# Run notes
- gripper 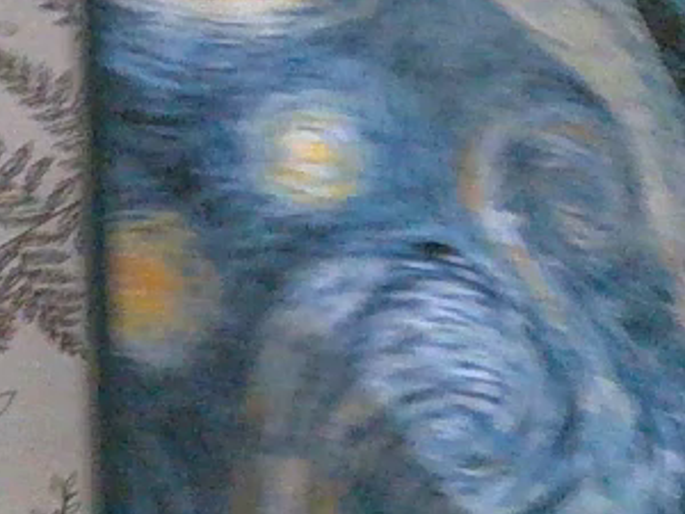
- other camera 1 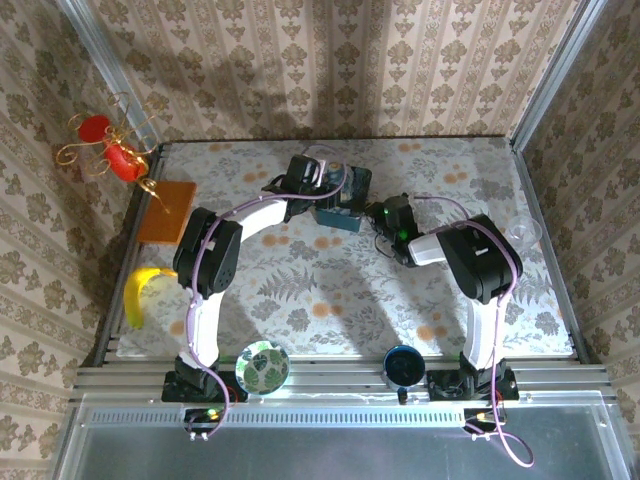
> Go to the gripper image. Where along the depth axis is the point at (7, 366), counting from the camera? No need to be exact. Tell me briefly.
The distance from the camera to the point at (7, 366) is 159 mm.
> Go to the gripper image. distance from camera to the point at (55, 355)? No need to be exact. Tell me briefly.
The point at (55, 355) sits 162 mm from the camera.
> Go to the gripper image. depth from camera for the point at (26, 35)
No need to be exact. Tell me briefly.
The range from the camera to the point at (26, 35) is 187 mm.
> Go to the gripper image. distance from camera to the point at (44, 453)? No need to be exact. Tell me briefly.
The estimated depth of the point at (44, 453) from the camera is 155 mm.
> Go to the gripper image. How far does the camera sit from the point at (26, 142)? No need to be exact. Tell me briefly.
The z-distance from the camera to the point at (26, 142) is 177 mm.
